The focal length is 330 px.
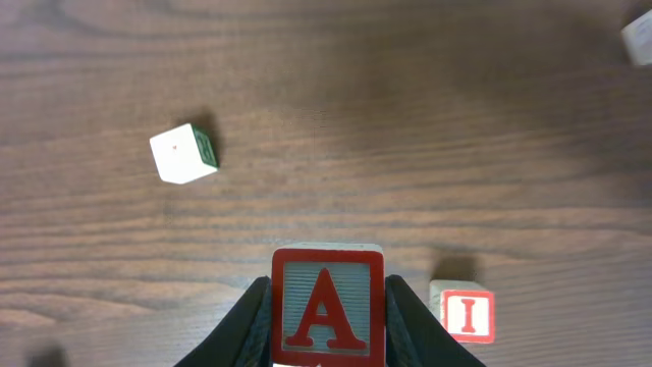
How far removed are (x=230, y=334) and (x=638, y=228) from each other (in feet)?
0.914

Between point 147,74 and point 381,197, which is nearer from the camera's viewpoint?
point 381,197

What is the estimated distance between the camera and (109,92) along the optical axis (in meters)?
0.261

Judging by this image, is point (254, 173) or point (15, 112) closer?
point (254, 173)

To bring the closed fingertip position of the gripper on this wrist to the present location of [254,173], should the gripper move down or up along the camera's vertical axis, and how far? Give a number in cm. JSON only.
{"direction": "up", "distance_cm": 4.1}

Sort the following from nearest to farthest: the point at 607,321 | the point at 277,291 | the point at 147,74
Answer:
the point at 277,291
the point at 607,321
the point at 147,74

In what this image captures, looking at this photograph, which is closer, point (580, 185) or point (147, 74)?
point (580, 185)

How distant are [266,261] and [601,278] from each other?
229 millimetres

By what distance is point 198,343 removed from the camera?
0.775 feet

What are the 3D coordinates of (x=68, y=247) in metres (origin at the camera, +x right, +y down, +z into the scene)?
(-0.195, 0.050, 0.251)

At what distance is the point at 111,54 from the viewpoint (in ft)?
0.869

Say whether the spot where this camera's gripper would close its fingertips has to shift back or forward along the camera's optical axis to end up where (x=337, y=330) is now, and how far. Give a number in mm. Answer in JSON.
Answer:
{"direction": "back", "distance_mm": 17}

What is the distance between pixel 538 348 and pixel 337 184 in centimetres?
17.4

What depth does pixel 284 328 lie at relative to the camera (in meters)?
0.080

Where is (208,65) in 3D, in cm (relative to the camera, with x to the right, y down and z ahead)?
(-9.0, -9.1, 25.7)

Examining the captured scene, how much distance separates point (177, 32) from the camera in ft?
0.860

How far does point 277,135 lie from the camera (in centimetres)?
24.7

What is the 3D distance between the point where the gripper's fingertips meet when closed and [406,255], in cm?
15.0

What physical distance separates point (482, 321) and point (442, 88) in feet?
0.520

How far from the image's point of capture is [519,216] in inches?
8.98

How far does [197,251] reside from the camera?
242 mm

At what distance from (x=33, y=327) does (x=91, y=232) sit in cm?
8.2

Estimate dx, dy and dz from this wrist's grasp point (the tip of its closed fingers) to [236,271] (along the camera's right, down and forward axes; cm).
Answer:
(-6.2, 3.0, 14.4)

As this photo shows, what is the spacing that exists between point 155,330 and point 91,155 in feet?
0.471

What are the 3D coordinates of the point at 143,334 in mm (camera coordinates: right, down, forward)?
(-131, 112, 239)

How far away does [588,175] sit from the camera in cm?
22.7

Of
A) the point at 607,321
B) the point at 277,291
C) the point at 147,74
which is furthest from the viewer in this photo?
the point at 147,74
